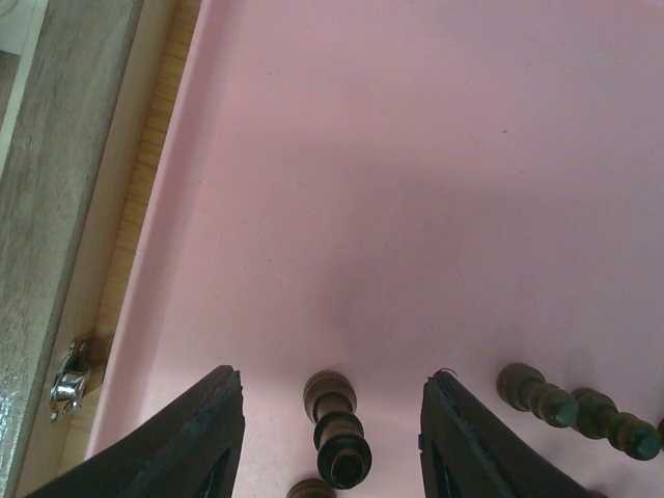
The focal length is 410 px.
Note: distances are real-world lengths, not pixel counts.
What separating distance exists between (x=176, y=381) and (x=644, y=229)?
17.4 cm

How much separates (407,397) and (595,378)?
70 mm

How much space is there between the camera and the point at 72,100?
0.111 metres

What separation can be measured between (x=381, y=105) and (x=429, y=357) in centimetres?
8.9

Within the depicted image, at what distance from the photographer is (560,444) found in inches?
5.68

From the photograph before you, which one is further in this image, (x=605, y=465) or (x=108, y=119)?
(x=605, y=465)

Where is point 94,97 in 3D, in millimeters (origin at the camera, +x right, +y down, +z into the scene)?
(-66, -42, 111)

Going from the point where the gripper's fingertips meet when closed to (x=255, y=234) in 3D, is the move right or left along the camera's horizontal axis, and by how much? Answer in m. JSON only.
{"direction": "left", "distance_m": 0.027}

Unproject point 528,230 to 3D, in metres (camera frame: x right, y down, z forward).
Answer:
(0.070, -0.006, 0.144)

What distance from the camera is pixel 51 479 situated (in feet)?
0.426

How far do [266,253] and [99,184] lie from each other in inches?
2.09

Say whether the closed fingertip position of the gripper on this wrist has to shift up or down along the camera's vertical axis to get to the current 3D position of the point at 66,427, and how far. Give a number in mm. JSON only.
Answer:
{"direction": "down", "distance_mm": 25}

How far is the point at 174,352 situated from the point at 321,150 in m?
0.083

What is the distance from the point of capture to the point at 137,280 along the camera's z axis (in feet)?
0.398

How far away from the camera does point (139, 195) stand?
0.135 meters

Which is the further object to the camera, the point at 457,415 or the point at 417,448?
the point at 417,448

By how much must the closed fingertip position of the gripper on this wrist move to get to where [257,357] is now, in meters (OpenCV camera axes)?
(-0.026, 0.003, 0.040)

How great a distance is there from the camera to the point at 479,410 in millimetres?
70

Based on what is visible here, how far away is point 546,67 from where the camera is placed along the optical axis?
145 mm

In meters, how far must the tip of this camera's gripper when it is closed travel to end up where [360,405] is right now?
0.048

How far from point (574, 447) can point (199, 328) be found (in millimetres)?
139

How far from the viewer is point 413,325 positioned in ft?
0.460

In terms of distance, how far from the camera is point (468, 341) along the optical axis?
0.465ft

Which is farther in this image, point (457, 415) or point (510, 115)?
point (510, 115)

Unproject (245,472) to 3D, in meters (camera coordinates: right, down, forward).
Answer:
(-0.029, 0.075, 0.135)

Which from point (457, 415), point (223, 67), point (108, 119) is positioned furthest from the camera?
point (223, 67)

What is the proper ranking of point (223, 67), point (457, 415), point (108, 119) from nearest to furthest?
point (457, 415) < point (108, 119) < point (223, 67)
